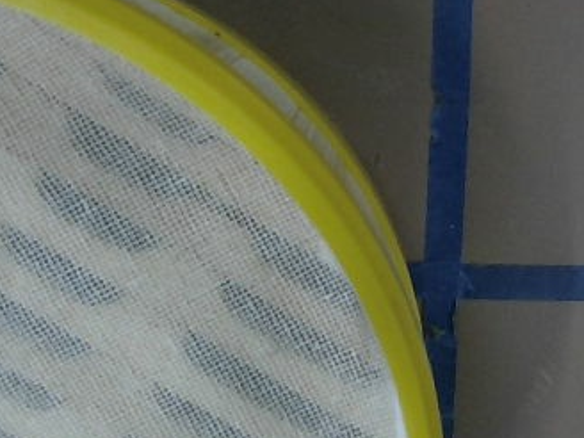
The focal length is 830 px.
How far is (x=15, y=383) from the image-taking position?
0.211m

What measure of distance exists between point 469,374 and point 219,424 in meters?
0.069

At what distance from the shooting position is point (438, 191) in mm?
214

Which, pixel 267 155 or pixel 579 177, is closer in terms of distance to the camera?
pixel 267 155

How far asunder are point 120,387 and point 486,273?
9.8 centimetres

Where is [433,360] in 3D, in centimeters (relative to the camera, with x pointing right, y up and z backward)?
(3.9, -3.9, -22.7)

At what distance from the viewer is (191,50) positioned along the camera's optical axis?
0.155m

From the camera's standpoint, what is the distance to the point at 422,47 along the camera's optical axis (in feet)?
0.673

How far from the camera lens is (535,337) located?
223 mm

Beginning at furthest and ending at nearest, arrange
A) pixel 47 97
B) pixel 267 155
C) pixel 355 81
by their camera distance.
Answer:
1. pixel 355 81
2. pixel 47 97
3. pixel 267 155

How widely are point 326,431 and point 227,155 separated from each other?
0.072 metres

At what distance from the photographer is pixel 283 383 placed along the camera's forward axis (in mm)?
203

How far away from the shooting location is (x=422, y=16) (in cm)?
20.3

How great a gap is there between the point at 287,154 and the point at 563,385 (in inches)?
4.66

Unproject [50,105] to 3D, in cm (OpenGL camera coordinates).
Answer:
(-5.4, 2.5, -18.9)

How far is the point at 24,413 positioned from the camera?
0.697ft

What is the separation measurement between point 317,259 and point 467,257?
1.92 inches

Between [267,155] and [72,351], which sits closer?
[267,155]

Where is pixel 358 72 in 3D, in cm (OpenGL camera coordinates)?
(1.7, 3.7, -20.8)

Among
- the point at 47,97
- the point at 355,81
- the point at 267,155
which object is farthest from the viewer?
the point at 355,81

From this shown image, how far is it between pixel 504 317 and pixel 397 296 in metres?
0.066

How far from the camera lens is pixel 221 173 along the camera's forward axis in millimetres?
189
